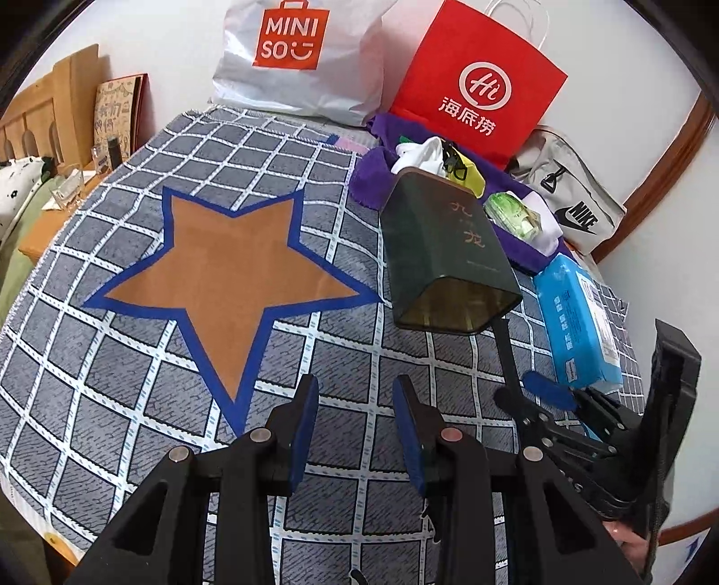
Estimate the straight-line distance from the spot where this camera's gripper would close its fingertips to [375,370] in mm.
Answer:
40

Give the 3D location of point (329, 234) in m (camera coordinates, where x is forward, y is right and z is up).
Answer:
(0.205, -0.020, 0.060)

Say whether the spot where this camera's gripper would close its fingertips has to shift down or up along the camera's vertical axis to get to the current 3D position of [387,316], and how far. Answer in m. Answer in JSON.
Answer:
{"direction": "up", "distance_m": 0.032}

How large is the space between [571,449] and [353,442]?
0.459 ft

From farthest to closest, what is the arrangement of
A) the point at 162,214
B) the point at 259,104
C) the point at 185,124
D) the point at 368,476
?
the point at 259,104
the point at 185,124
the point at 162,214
the point at 368,476

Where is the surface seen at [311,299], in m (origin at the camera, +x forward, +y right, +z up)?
(0.178, -0.029, 0.009)

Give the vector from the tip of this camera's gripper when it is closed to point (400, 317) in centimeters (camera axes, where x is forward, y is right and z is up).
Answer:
(5.2, 3.0, 3.2)

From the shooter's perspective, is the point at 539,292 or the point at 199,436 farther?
the point at 539,292

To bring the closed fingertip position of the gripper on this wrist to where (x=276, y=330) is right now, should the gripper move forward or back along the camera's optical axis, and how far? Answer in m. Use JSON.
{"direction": "forward", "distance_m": 0.030}

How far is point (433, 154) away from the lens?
0.246 m

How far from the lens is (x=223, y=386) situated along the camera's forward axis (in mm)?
134

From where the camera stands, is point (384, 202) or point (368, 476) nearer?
point (368, 476)

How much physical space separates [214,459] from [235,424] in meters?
0.062

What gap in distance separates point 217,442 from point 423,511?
12.4 centimetres

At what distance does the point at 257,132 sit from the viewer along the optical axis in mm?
261

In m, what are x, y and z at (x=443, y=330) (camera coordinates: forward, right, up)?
(0.203, 0.068, -0.013)

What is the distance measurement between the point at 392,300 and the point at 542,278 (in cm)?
22.2

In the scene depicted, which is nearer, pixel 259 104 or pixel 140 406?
pixel 140 406

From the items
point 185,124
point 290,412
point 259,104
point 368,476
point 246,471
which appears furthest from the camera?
point 259,104

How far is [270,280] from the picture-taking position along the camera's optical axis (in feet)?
0.573

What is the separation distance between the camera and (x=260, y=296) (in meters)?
0.167

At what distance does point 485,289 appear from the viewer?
156mm

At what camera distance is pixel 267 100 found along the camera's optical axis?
11.24 inches

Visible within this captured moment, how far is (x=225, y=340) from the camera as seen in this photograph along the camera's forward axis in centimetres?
14.7

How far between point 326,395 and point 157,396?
0.097 metres

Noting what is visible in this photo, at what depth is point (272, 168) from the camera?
238 mm

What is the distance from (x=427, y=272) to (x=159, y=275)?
170 millimetres
